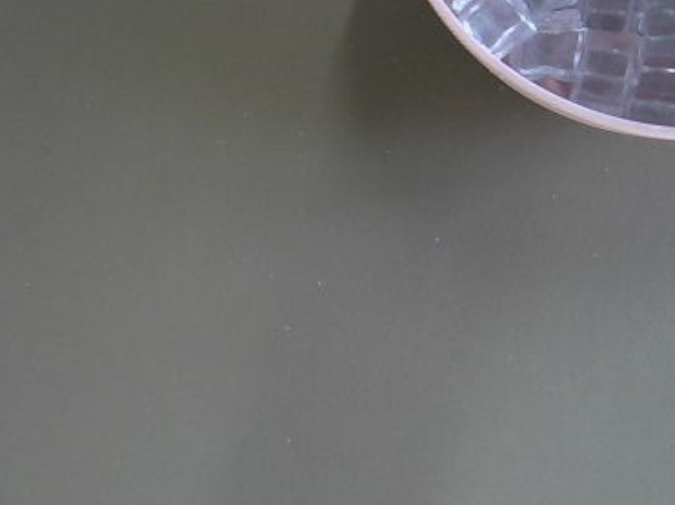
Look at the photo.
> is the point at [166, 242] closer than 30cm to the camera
No.
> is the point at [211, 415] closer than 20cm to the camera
No.
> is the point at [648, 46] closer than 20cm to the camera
No.
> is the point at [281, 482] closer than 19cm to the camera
No.
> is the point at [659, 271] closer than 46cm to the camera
Yes.
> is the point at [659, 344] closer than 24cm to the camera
No.
